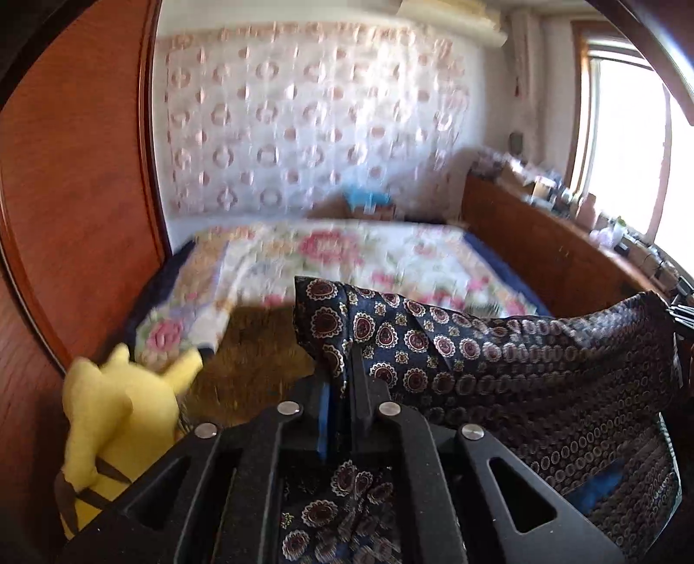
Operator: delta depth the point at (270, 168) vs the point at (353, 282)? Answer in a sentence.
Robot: Taking the point at (353, 282) as the reference, the point at (270, 168) is farther away by 74 centimetres.
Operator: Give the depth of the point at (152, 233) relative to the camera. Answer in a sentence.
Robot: Along the camera's viewing axis, the point at (152, 233) is 82 centimetres out.
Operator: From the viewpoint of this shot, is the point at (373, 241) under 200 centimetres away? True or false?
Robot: True
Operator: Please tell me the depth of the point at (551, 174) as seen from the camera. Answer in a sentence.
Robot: From where the picture was taken, the point at (551, 174) is about 128 centimetres away.
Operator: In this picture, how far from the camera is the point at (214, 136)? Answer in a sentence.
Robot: Seen from the camera, the point at (214, 136) lies at a depth of 140 centimetres.
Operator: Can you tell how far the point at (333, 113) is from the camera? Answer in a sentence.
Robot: The z-distance from the camera to the point at (333, 113) is 147 centimetres.
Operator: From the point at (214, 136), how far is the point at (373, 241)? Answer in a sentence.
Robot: The distance of the point at (214, 136) from the point at (373, 241) is about 128 centimetres.
